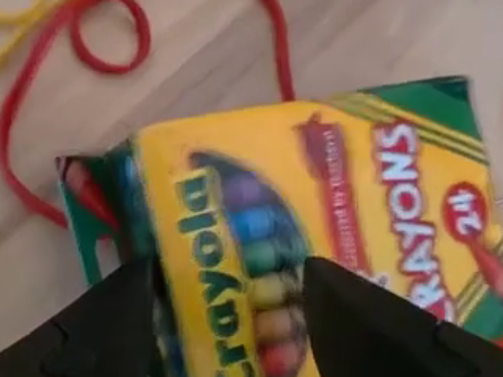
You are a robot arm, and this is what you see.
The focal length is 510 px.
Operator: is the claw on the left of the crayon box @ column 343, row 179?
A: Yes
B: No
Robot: A: Yes
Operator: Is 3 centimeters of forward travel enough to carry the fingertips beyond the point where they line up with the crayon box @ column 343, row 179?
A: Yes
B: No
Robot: A: Yes
